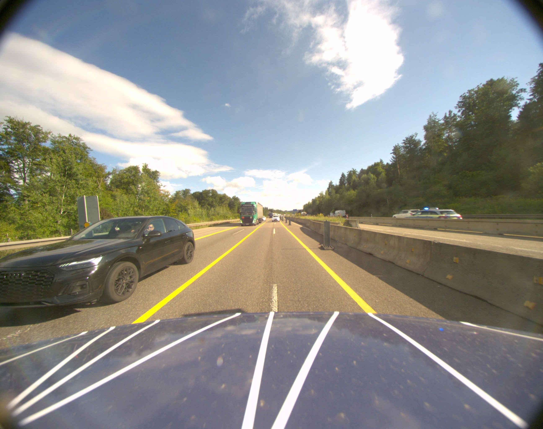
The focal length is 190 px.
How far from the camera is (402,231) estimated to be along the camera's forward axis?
549 inches

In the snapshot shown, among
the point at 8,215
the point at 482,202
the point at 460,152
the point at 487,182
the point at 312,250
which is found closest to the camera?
the point at 312,250

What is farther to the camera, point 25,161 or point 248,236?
point 25,161

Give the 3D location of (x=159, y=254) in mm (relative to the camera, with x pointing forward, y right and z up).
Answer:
(4698, -2797, -921)

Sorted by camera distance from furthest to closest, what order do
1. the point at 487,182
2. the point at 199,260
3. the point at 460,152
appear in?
1. the point at 460,152
2. the point at 487,182
3. the point at 199,260

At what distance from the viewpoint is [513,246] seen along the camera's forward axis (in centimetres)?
750

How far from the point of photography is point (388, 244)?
19.4ft

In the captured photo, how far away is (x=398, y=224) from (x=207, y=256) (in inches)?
706

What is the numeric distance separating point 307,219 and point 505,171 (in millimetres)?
42671

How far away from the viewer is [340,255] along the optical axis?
7.64m

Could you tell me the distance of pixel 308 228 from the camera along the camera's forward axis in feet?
70.5

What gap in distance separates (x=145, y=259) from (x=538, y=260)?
34.6 ft

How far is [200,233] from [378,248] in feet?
54.6

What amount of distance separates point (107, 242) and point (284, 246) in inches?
283

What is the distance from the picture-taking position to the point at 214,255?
834cm

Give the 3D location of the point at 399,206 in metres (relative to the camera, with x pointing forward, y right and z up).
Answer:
(44.39, 29.47, 2.31)

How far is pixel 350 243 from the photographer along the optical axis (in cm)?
876

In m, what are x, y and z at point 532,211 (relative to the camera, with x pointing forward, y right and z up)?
(21.97, 29.97, 0.64)

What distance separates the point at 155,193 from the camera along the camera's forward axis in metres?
34.4

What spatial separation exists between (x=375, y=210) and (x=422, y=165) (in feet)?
132

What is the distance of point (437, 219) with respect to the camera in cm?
1383

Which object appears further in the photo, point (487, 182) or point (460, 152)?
point (460, 152)
